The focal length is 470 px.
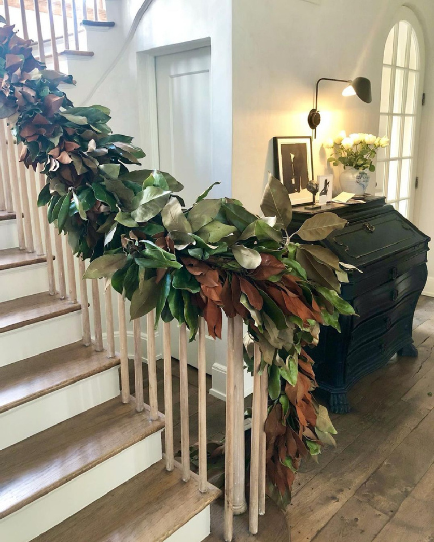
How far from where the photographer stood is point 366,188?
342 centimetres

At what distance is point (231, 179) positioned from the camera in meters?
2.46

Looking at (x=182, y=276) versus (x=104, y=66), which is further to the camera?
(x=104, y=66)

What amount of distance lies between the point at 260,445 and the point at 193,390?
1.40m

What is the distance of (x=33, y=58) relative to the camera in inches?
58.1

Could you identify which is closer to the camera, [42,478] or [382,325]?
[42,478]

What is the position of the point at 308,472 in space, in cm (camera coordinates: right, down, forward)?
(42, 92, 217)

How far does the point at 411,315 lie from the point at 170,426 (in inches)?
85.2

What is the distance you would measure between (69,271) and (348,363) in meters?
1.55

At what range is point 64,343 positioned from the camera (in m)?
1.99

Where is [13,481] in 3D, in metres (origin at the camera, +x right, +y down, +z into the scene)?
(-0.61, 0.63, 1.43)

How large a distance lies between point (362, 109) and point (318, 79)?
640 mm

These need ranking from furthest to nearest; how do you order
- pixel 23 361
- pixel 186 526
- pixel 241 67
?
pixel 241 67 > pixel 23 361 > pixel 186 526

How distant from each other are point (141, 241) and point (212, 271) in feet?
0.67

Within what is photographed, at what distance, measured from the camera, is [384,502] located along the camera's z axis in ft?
6.50

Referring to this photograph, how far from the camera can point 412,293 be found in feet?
10.2

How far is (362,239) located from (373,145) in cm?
83

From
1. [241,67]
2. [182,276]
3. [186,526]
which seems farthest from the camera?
[241,67]

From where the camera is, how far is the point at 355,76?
3.17 metres

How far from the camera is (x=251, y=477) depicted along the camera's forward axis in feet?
5.06

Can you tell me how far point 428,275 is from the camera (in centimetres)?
450

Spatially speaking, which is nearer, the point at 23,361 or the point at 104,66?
the point at 23,361

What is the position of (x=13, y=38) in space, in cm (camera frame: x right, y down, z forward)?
(-62, -71, 145)
